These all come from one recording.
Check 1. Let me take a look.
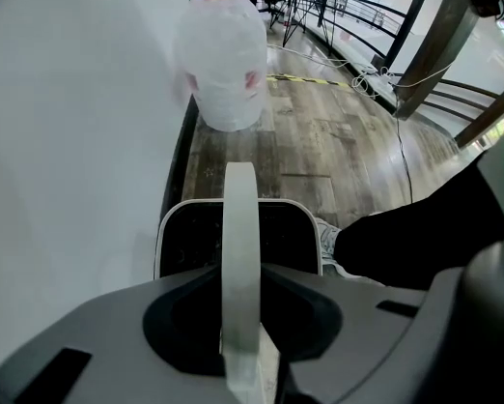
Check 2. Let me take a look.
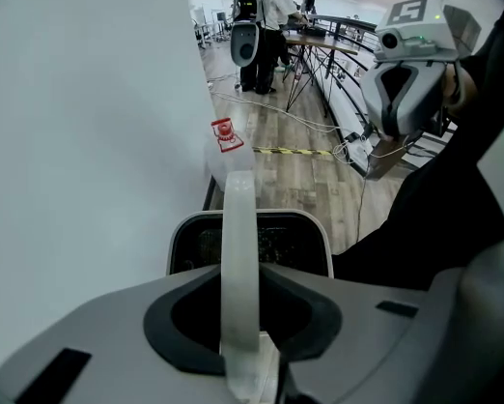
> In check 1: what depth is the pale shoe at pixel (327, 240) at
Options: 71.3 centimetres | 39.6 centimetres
39.6 centimetres
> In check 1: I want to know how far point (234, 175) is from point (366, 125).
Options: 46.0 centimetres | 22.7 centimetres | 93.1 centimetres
93.1 centimetres
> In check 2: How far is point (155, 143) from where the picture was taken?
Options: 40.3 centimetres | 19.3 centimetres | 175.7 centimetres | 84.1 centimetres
40.3 centimetres
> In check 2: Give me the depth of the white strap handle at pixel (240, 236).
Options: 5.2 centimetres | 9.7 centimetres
9.7 centimetres
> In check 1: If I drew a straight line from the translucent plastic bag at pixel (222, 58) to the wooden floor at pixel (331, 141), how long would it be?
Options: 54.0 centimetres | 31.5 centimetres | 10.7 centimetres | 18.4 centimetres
54.0 centimetres
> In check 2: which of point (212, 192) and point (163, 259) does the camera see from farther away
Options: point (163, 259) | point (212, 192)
point (212, 192)
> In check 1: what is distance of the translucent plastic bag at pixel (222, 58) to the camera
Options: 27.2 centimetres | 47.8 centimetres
27.2 centimetres
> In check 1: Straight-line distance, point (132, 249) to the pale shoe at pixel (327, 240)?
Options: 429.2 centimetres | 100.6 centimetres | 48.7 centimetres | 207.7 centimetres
48.7 centimetres
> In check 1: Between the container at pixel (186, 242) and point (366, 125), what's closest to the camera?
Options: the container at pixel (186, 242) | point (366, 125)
the container at pixel (186, 242)
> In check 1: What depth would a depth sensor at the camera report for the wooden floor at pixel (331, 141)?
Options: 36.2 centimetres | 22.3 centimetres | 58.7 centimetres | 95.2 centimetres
58.7 centimetres
